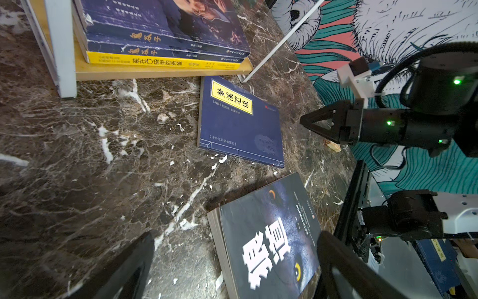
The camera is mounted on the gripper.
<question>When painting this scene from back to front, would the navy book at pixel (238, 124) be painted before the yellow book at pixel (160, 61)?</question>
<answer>yes</answer>
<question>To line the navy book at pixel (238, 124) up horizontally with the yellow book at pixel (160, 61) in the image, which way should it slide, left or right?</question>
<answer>left</answer>
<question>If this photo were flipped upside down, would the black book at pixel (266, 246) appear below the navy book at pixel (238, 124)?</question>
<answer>no</answer>
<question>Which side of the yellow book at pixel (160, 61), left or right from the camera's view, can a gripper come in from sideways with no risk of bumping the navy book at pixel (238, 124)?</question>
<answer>left</answer>
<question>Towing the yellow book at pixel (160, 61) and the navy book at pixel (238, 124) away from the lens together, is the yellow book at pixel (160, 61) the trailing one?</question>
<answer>yes</answer>
